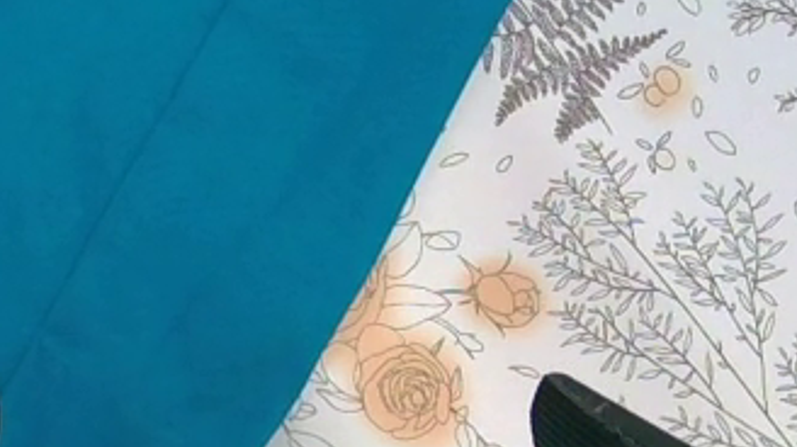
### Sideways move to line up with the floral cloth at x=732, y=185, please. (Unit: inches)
5.5 inches to the right.

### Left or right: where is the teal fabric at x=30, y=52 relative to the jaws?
Left.

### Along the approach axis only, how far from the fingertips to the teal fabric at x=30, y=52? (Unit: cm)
14.3 centimeters.

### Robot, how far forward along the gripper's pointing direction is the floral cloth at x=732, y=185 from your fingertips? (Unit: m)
0.123 meters.

